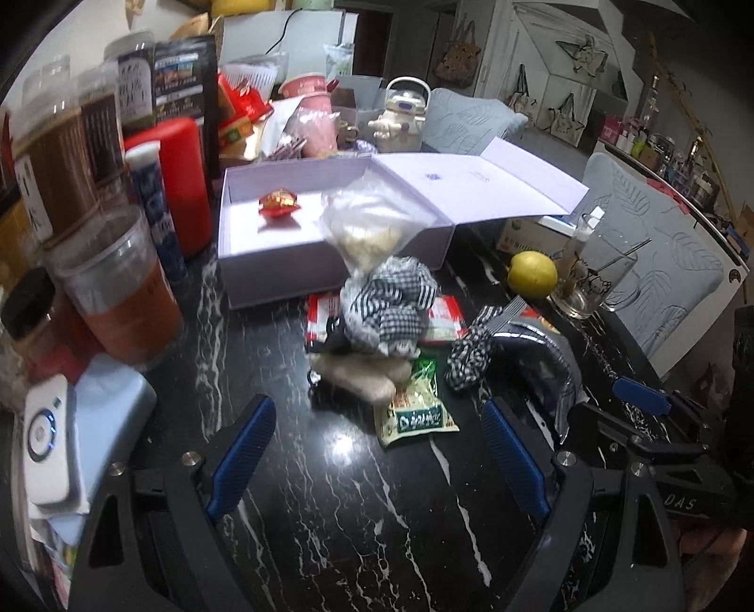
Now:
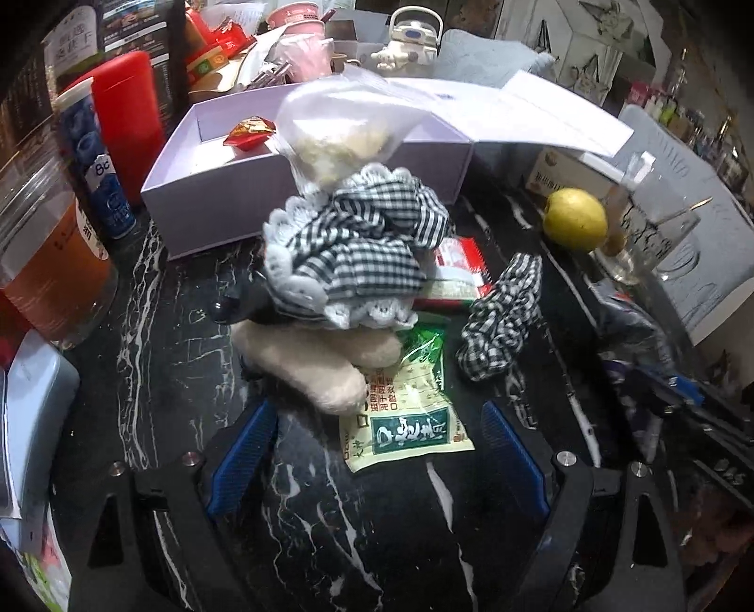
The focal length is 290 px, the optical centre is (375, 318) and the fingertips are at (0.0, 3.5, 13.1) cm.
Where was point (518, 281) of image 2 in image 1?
[484, 325]
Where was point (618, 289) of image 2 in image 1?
[569, 323]
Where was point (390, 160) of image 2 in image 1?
[401, 251]
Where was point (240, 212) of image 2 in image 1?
[288, 277]
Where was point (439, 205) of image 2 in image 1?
[431, 279]
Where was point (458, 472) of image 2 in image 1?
[451, 447]
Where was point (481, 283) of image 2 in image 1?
[459, 328]
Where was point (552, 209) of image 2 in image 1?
[513, 269]
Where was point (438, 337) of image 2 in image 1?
[433, 363]
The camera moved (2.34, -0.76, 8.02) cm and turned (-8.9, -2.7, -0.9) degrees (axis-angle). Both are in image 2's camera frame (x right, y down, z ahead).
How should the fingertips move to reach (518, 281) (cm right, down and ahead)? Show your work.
In image 1: (484, 325)
Lens distortion: too large to triangulate
Depth by eye ~ 15.0 cm
Right of the camera ~ 8.2 cm
Down from the camera ~ -2.1 cm
Offset = (right, down, depth) - fingertips = (8.2, -2.1, 15.0) - (0.0, 3.5, 13.1) = (8.2, -5.6, 1.9) cm
Between the fingers? no
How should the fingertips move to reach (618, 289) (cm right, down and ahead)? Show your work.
In image 1: (569, 323)
Lens distortion: too large to triangulate
Depth by eye ~ 19.7 cm
Right of the camera ~ 22.5 cm
Down from the camera ~ -2.7 cm
Offset = (right, down, depth) - fingertips = (22.5, -2.7, 19.7) - (0.0, 3.5, 13.1) = (22.5, -6.2, 6.6) cm
Between the fingers? no
